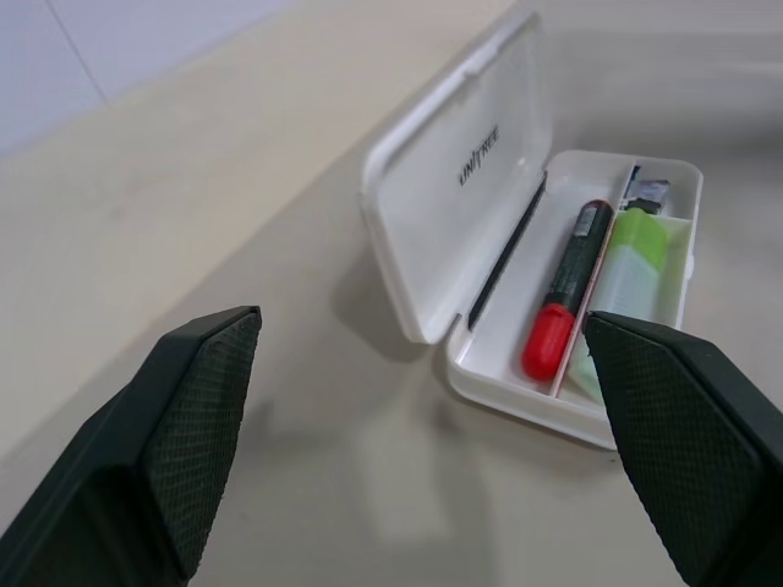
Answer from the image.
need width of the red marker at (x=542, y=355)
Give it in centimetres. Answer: 1.4 cm.
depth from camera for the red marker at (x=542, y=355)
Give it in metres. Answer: 0.195 m.
